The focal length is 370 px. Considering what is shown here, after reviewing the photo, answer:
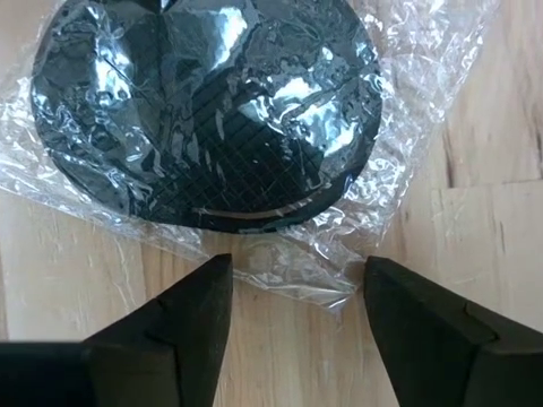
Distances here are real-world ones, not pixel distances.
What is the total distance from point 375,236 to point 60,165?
9.0 cm

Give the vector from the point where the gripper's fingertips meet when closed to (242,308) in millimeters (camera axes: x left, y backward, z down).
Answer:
(17, 3, 11)

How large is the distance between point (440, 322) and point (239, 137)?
0.207ft

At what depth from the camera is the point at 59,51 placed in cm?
9.9

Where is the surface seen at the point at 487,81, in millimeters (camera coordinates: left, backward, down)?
(-60, -103, -34)

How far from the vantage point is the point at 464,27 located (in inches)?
4.06

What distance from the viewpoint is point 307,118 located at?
9.7 cm

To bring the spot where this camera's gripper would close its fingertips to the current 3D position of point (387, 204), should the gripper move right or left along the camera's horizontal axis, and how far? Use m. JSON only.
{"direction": "right", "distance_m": 0.025}

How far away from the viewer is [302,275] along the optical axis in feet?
0.346

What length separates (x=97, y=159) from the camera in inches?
3.87

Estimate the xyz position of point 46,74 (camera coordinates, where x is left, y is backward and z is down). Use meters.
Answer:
(0.062, -0.099, -0.036)

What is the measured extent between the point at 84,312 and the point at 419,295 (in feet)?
0.304

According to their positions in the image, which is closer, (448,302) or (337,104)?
(448,302)

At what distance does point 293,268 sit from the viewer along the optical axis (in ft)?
0.346

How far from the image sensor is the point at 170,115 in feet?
0.319

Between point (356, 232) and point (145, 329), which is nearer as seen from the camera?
point (145, 329)

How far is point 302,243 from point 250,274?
0.017 metres

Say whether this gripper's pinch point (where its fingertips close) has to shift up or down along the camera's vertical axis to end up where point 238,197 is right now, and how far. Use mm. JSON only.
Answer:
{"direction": "up", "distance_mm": 21}

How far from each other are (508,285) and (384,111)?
61mm

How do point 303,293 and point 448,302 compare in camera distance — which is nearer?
point 448,302

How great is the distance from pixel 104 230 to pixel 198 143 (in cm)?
3.9

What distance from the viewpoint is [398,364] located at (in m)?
0.085

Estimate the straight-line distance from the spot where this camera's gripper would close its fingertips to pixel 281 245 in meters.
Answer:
0.010

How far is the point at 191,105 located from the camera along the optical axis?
0.318ft

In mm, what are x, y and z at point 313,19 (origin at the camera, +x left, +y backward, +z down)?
(-11, -97, -49)
